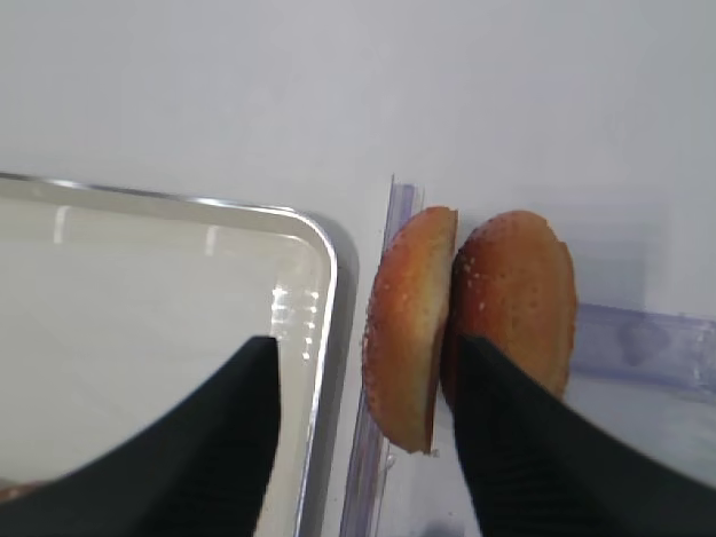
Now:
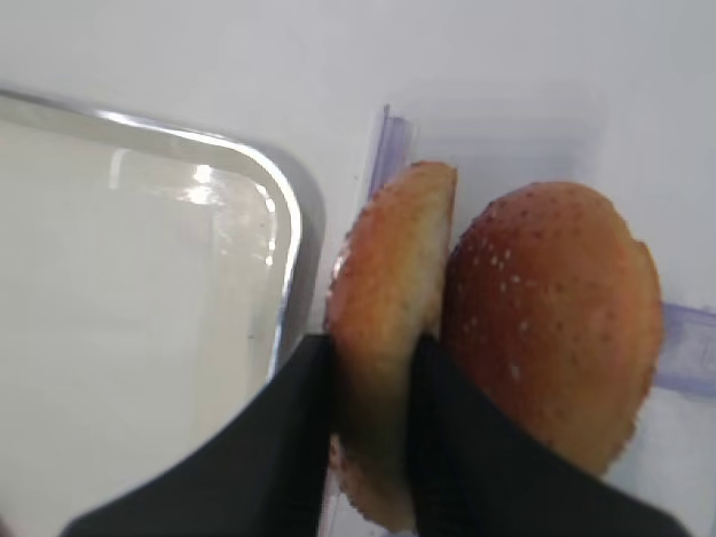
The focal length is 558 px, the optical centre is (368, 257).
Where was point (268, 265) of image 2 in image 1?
[315, 300]
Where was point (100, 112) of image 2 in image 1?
[198, 199]
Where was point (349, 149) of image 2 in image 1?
[373, 211]
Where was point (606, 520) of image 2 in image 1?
on the gripper
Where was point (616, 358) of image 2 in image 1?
[544, 319]
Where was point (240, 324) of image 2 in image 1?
[298, 350]
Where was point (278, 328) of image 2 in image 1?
[324, 344]
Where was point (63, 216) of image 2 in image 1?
[172, 276]
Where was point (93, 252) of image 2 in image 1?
[192, 301]
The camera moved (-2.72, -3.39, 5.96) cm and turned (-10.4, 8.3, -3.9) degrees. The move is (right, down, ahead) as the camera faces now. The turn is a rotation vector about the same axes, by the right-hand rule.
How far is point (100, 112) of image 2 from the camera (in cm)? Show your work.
Same point in image 1: (198, 199)
Lens distortion: small
With the camera's turn undone = (198, 199) rotated by (10.4, -8.3, 3.9) degrees = (104, 71)
Parallax in y = 71 − 112 = -41 px
Pixels from centre = 71 − 257 = -186 px
Depth = (focal length × move down − pixels from centre × move ahead) ÷ parallax = (558 × (-3.39) − (-186) × 5.96) ÷ (-41) = (-1891.62 − (-1108.56)) ÷ (-41) = -783.06 ÷ (-41) = 19.1 cm
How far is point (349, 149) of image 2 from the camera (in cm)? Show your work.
Same point in image 1: (373, 211)
Lens distortion: small
With the camera's turn undone = (373, 211) rotated by (10.4, -8.3, 3.9) degrees = (297, 103)
Parallax in x = 297 − 349 = -52 px
Pixels from centre = 297 − 368 = -71 px
Depth = (focal length × move right − pixels from centre × move ahead) ÷ parallax = (558 × (-2.72) − (-71) × 5.96) ÷ (-52) = (-1517.76 − (-423.16)) ÷ (-52) = -1094.6 ÷ (-52) = 21.0 cm
